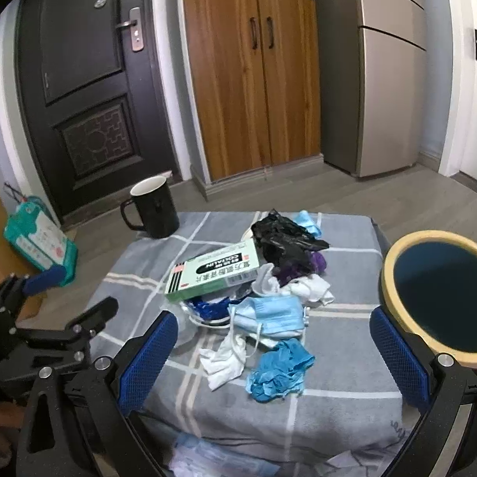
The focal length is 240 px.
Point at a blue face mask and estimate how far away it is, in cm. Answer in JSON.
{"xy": [271, 316], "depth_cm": 26.6}
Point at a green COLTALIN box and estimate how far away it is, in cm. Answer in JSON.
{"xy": [232, 265], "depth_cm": 29.1}
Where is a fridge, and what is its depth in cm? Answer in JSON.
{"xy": [366, 121], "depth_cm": 89.9}
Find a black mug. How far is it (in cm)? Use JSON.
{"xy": [152, 198], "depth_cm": 41.4}
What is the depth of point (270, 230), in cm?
31.6
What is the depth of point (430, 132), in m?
1.125
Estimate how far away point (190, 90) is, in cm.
73.3
